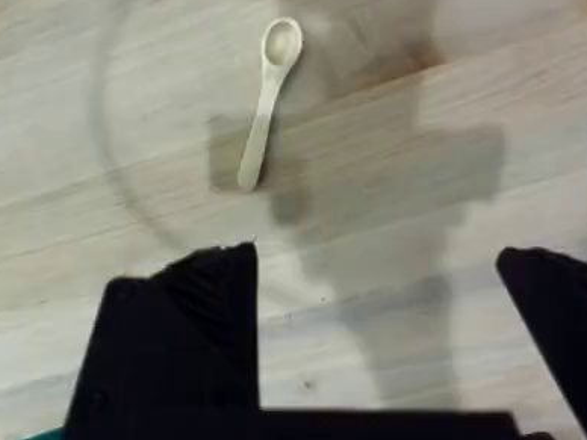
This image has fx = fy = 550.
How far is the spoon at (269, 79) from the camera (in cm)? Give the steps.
Real size ≈ 10.6 cm
Edges: (237, 177), (290, 18)
Apparent size = √((290 − 237)² + (177 − 18)²) = 168 px
Distance from the camera = focal length × real size ÷ apparent size = 550 × 10.6 ÷ 168 = 34.7 cm
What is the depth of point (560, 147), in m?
0.349
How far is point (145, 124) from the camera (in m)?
0.365
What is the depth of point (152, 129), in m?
0.365
